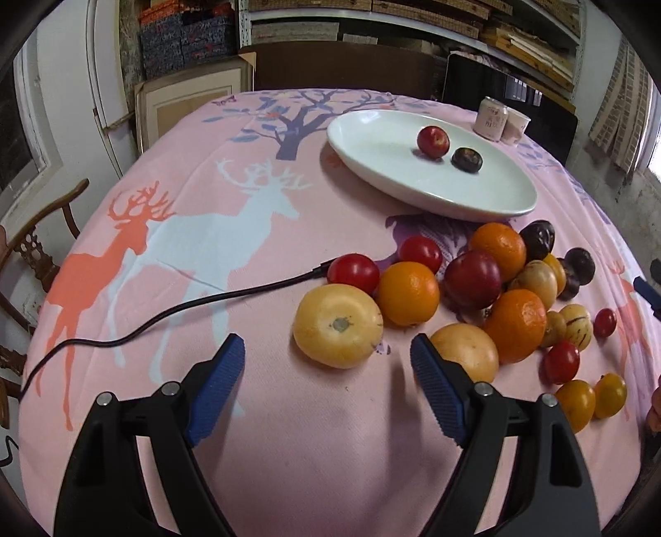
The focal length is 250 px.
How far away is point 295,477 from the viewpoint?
90 millimetres

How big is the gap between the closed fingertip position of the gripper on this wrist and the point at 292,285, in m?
0.045

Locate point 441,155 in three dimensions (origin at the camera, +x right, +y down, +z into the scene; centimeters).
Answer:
(13.6, -13.9, 25.7)

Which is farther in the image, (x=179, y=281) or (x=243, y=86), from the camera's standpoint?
(x=243, y=86)

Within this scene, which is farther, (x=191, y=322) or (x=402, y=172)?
(x=402, y=172)

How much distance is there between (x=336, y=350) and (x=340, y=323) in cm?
1.2

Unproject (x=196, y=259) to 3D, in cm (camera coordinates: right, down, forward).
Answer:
(-9.3, -0.9, 16.4)

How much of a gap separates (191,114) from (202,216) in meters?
0.396

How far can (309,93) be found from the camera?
463 millimetres

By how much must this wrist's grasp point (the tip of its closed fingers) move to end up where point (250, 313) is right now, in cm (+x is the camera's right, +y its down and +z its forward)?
(-4.4, -1.0, 1.3)

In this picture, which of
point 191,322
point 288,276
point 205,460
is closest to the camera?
point 205,460

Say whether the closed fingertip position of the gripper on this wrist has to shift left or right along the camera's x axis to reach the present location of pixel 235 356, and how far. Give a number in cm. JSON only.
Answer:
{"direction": "left", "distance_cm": 4.1}

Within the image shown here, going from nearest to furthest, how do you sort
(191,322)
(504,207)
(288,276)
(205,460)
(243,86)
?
(205,460)
(191,322)
(288,276)
(504,207)
(243,86)

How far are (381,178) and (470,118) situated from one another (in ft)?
1.793

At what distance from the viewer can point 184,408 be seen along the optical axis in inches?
2.52

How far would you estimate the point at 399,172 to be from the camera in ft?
0.800

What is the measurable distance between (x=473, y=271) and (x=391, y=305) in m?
0.056

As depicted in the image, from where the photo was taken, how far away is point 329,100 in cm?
43.6

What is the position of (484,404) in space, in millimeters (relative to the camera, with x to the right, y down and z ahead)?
(49, 41, 60)

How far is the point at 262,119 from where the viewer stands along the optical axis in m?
0.350

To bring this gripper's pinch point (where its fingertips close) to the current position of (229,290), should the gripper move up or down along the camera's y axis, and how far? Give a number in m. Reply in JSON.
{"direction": "up", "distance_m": 0.024}

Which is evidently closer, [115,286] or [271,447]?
[271,447]

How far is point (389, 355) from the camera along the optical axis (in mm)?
134

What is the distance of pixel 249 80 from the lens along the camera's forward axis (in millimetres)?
842

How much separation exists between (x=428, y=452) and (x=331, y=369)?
0.232 feet

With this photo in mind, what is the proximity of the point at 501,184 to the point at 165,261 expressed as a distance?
0.366m

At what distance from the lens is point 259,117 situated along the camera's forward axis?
362 mm
